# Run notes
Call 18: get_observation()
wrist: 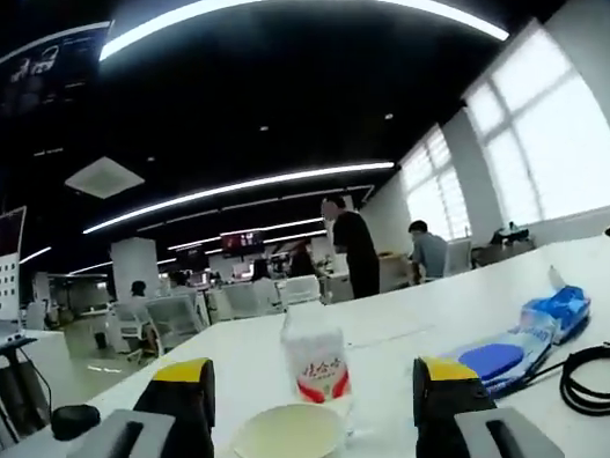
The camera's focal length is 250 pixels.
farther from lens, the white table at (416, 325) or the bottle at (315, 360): white table
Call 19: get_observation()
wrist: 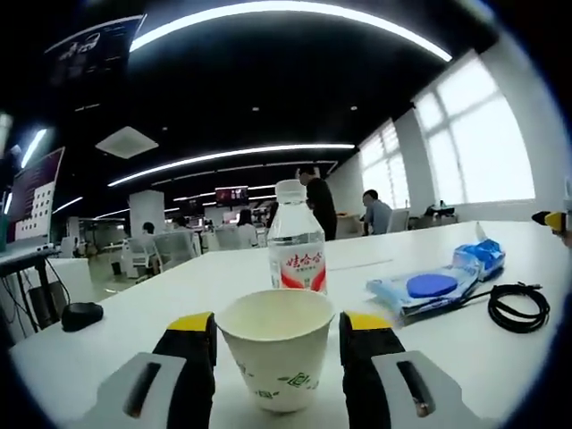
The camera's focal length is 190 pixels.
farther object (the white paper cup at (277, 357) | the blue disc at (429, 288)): blue disc
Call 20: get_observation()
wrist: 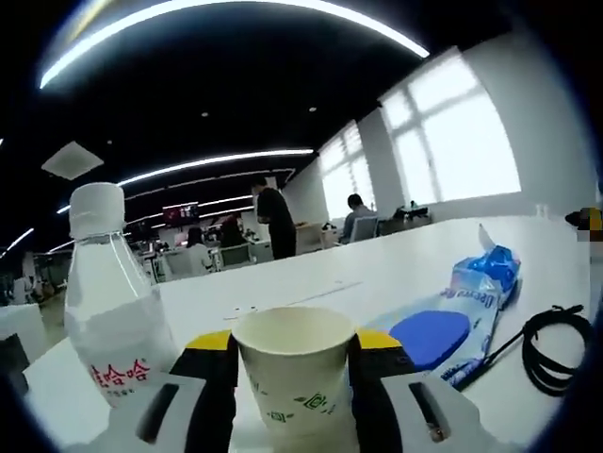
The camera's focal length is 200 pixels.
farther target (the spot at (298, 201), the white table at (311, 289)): spot at (298, 201)
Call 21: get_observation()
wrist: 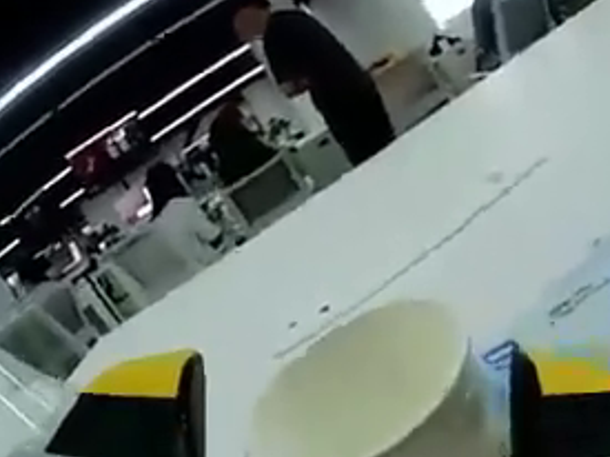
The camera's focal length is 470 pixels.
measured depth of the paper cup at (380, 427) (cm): 10.5
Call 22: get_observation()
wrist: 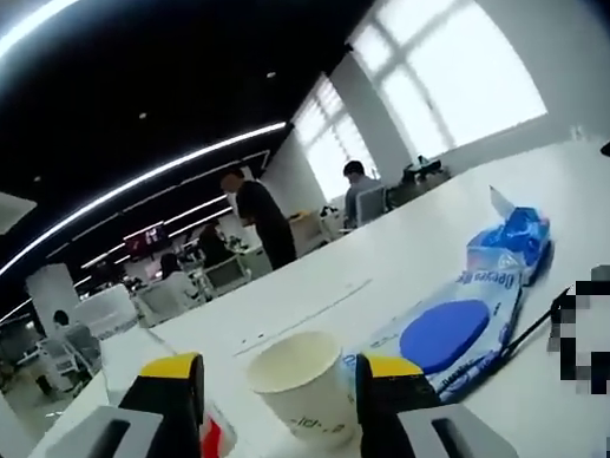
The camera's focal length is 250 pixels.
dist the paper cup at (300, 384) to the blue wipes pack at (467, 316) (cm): 18.3
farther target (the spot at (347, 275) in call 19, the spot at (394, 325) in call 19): spot at (347, 275) in call 19
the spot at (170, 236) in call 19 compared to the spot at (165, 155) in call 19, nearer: spot at (170, 236) in call 19
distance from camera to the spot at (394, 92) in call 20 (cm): 227.5
